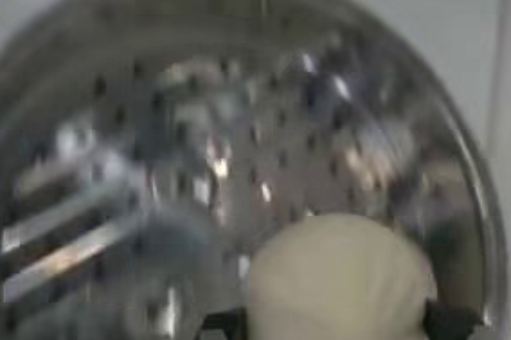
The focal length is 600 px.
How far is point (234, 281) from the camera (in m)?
0.349
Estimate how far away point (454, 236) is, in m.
0.369
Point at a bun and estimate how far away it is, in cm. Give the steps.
Pixel: (339, 292)
Endpoints: (249, 295), (436, 295)
Span in pixels = 436 - 249 = 187 px
True span ≈ 7.2 cm
Depth = focal length · true span / span in pixels = 600 · 7.2 / 187 = 23.1 cm
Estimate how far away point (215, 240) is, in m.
0.350
